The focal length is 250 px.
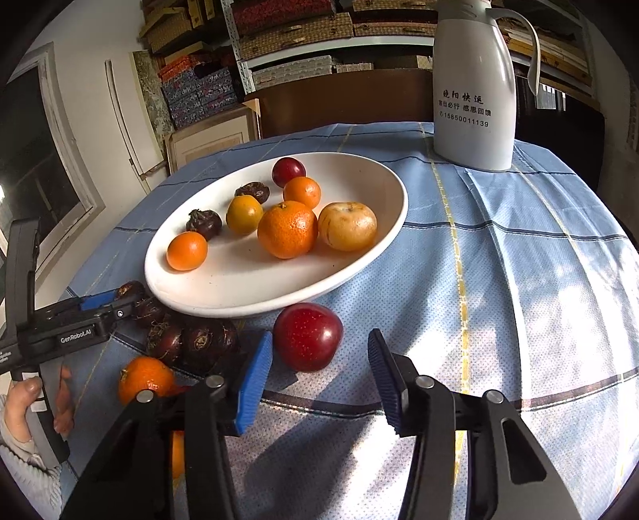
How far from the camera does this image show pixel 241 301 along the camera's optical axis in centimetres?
17.0

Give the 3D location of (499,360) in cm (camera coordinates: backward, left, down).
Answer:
(-11.3, -10.6, 5.2)

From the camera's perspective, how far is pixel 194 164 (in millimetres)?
546

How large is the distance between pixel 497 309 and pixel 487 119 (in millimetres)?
265

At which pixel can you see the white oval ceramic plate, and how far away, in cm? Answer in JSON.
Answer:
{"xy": [192, 296], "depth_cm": 17.3}

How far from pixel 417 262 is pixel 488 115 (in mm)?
251

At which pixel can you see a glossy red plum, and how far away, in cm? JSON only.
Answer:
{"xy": [308, 337], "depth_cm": 12.0}

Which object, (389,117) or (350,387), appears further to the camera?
(389,117)

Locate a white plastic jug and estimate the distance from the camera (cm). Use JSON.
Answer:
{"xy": [473, 88], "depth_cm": 20.6}

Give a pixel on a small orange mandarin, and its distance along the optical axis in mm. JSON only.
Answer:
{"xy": [146, 378], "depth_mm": 108}

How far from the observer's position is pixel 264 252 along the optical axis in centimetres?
20.8

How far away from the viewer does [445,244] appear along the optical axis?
188 millimetres

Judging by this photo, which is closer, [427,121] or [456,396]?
[456,396]

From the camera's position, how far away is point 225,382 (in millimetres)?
73

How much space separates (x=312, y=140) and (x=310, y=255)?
1.244 feet

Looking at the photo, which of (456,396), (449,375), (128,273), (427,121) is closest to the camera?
(456,396)

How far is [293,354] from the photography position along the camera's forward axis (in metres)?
0.119

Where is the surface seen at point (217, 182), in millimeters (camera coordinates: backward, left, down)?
(-291, 138, -120)

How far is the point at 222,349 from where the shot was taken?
13.5cm

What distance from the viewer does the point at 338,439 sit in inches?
4.14

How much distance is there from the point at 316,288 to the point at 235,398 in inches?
2.97
